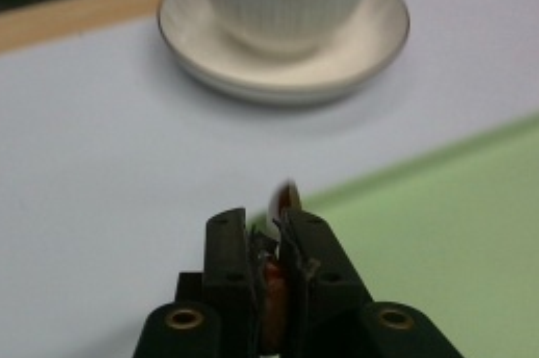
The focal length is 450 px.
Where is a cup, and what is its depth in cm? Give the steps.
Pixel: (284, 17)
Edge pixels: (219, 19), (346, 19)
Span in the image = 346 − 219 = 127 px
Actual span ≈ 8.4 cm
Depth = focal length × actual span ÷ span in the image = 450 × 8.4 ÷ 127 = 29.8 cm
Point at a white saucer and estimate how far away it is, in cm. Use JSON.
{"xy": [313, 80], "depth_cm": 31.0}
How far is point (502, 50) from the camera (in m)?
0.345
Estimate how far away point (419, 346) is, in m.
0.066
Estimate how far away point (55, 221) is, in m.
0.262
